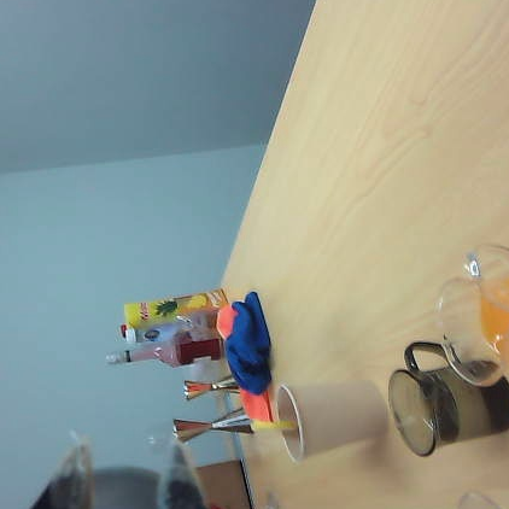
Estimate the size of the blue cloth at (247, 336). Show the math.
Real span ≈ 16.6 cm
Opposite edges: (246, 296), (249, 391)
Span in the image = sqrt((249 - 246)^2 + (391 - 296)^2) = 95 px
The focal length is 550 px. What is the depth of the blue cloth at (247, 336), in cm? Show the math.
Depth = focal length * real span / span in the image = 550 * 16.6 / 95 = 96.1 cm
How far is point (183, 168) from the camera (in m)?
2.816
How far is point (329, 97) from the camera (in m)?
0.586
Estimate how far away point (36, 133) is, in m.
2.420
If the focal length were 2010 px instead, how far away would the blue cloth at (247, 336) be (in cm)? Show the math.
Depth = focal length * real span / span in the image = 2010 * 16.6 / 95 = 351.2 cm
